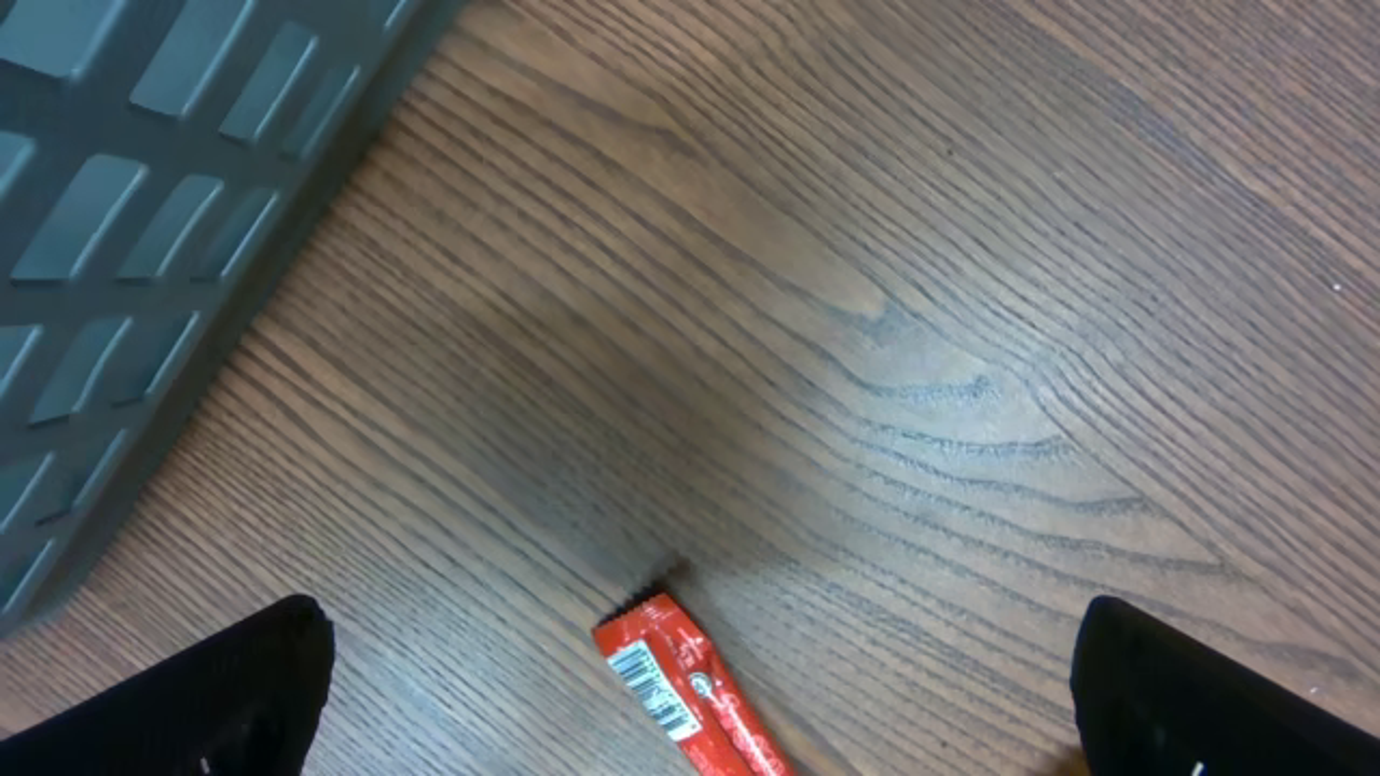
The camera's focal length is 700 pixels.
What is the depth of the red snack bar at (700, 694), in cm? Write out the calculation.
Physical size: about 2.7 cm
Edges: (661, 725), (727, 673)
Size in the image = sqrt((727 - 661)^2 + (725 - 673)^2) = 84 px
Distance = focal length * physical size / size in the image = 700 * 2.7 / 84 = 22.5 cm
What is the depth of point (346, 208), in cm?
21.7
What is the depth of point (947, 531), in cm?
21.7
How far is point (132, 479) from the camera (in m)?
0.21
